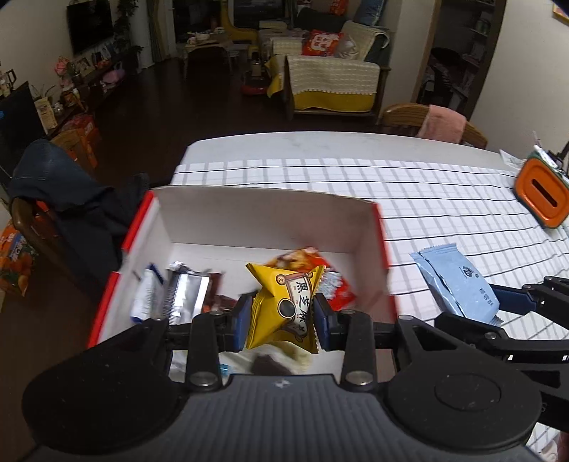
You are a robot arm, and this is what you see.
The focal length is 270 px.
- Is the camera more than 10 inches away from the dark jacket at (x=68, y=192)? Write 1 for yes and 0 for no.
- 1
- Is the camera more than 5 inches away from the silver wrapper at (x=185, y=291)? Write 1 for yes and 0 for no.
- 1
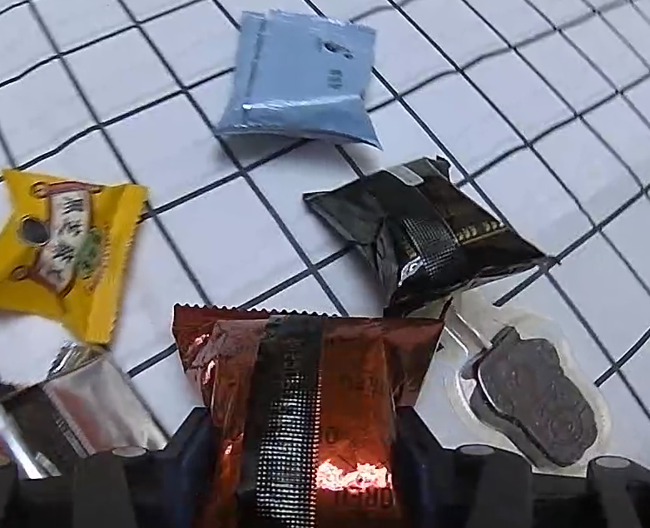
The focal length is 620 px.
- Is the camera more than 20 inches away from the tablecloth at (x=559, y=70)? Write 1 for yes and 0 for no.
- 0
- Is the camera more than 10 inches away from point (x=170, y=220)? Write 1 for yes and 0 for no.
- 0
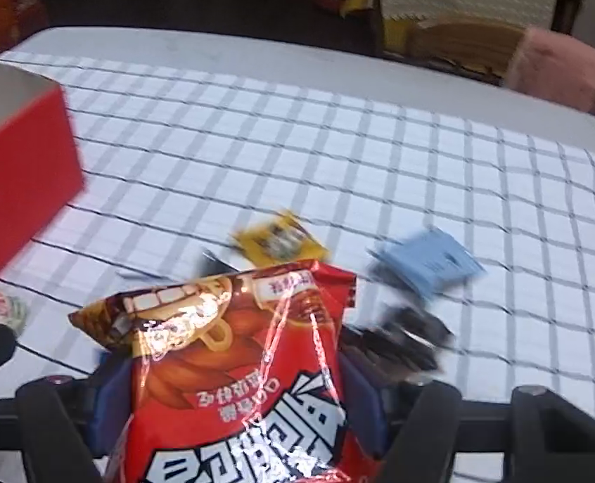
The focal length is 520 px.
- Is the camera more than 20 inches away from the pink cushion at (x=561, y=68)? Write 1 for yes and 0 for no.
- 1
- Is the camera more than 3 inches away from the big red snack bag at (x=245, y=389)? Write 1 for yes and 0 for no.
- 1
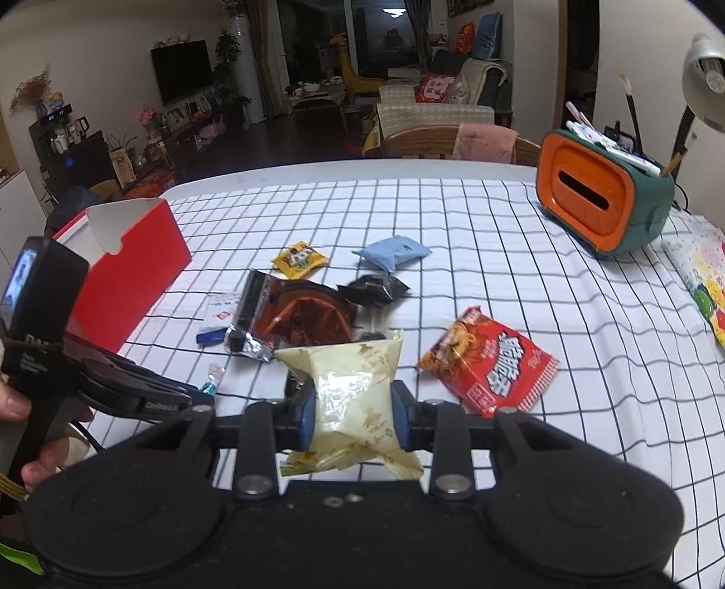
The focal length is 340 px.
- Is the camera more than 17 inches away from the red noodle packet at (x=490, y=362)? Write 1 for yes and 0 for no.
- 0
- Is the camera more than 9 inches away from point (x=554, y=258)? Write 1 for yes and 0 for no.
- 1
